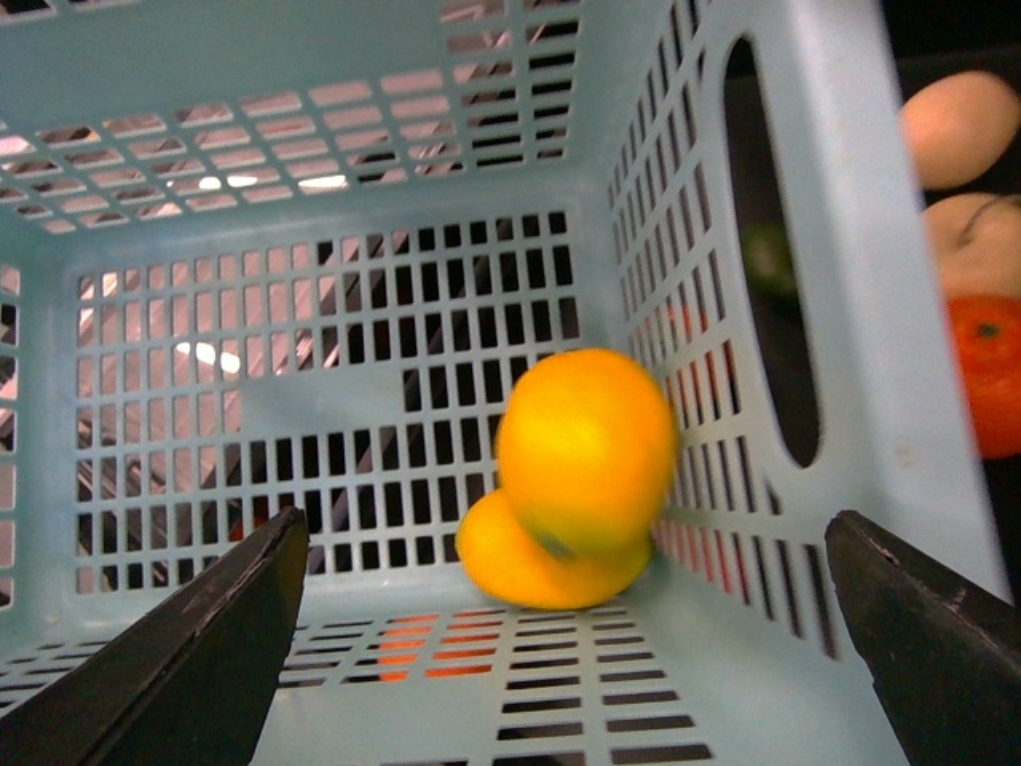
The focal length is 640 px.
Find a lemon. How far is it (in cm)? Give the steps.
Position in the image: (508, 565)
Edges: (458, 531), (628, 585)
Span in pixels = sqrt((628 - 458)**2 + (585 - 531)**2) = 178 px
Physical span ~ 8.0 cm
Distance from the camera = focal length * physical span / span in pixels = 640 * 8.0 / 178 = 28.8 cm
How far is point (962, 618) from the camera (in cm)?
7.4
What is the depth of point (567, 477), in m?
0.23
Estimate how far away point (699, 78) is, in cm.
19.3
